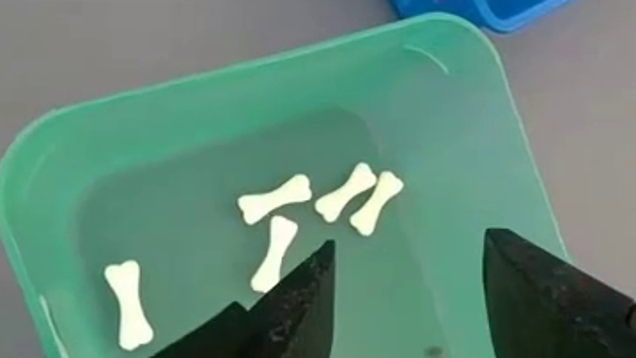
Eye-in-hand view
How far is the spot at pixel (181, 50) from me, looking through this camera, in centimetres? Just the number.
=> 19.6
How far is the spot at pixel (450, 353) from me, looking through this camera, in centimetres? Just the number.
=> 22.2
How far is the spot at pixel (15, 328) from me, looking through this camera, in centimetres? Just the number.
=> 17.0
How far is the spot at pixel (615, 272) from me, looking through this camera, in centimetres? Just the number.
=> 26.0
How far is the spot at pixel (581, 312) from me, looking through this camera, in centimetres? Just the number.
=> 6.9
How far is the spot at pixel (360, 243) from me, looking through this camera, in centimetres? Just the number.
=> 21.3
